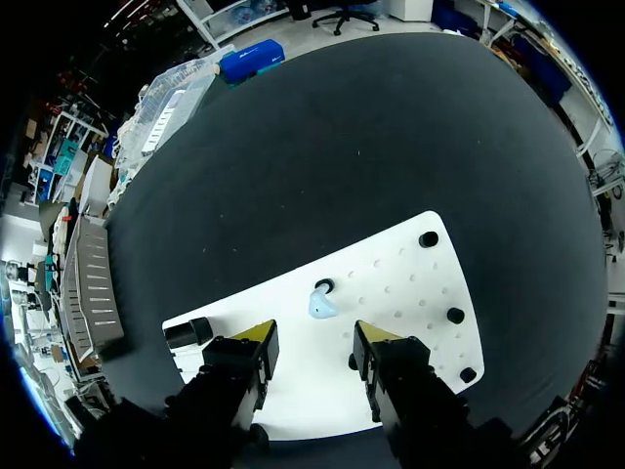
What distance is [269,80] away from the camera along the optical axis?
7.82 inches

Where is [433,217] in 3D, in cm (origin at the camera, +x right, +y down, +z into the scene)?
(8.7, -2.1, 13.5)

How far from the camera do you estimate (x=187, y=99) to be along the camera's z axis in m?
0.375

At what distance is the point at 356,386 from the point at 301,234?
131 mm

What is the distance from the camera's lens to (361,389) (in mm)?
130

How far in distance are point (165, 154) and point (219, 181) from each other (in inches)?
5.70

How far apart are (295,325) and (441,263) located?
0.119 metres

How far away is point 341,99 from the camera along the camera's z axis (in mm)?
173

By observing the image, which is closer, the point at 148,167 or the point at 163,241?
the point at 163,241

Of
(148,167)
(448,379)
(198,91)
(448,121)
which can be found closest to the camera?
(448,379)

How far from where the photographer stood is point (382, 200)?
0.504ft

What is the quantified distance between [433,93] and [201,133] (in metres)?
0.285

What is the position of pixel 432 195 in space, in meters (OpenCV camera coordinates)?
(0.094, -0.040, 0.145)

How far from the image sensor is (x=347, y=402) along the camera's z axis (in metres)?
0.131

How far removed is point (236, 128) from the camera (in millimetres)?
195

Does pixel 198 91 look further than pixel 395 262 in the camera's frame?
Yes

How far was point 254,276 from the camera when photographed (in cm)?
16.7

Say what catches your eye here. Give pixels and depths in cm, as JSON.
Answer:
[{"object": "earbud", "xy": [322, 305], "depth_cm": 11.2}]
